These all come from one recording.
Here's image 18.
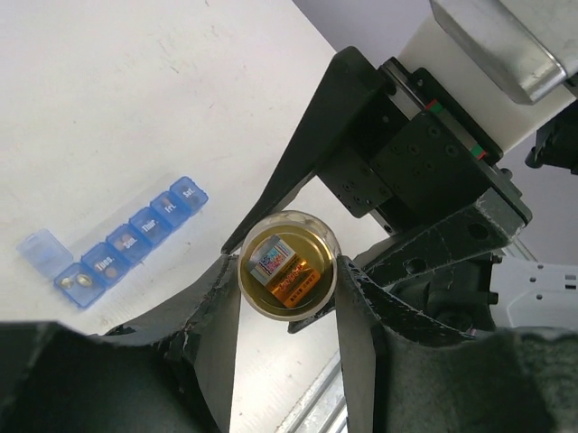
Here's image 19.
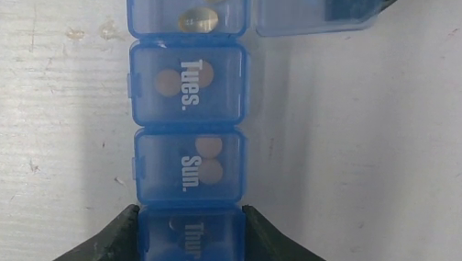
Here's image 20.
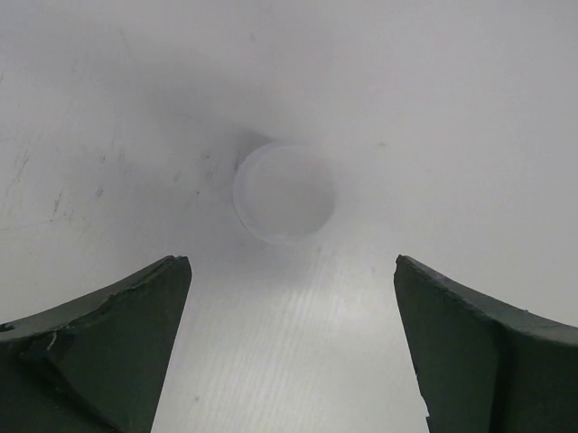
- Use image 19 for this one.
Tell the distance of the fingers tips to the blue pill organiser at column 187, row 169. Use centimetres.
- 3.1 cm
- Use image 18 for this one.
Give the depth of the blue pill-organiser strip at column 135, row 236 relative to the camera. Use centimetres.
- 35.8 cm
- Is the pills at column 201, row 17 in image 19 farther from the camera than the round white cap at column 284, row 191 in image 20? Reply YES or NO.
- NO
